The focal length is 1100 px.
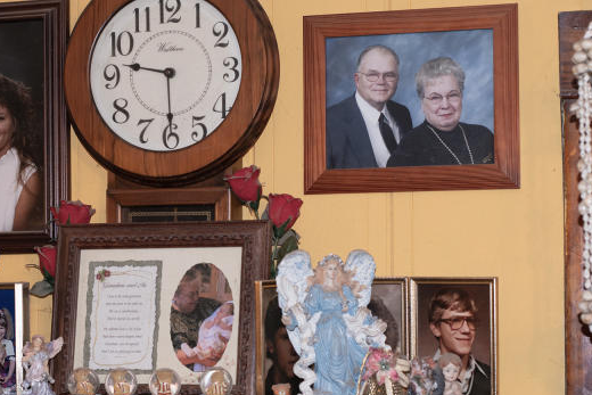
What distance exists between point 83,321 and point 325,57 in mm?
754

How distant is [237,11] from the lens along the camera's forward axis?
236cm

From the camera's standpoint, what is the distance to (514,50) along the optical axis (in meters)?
2.28

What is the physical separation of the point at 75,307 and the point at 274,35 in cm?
71

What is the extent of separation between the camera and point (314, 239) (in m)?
2.34

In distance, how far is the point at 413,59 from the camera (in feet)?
7.62

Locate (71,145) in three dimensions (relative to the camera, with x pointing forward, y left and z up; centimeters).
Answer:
(246, 50, 12)

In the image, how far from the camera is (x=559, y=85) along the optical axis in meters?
2.26

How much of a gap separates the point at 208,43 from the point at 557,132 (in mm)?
752

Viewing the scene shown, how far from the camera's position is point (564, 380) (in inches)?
87.3

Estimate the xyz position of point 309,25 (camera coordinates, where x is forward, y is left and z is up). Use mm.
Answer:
(2370, -27, 364)

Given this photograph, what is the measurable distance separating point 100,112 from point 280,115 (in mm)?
392

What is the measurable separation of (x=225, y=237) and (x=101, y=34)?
0.55 metres

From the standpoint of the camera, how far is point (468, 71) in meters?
2.30

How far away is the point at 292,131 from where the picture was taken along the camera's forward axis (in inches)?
93.6

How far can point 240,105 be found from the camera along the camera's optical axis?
7.66 ft

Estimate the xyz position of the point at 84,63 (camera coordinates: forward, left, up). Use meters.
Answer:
(2.41, 0.46, 0.29)

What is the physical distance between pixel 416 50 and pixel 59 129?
80 cm
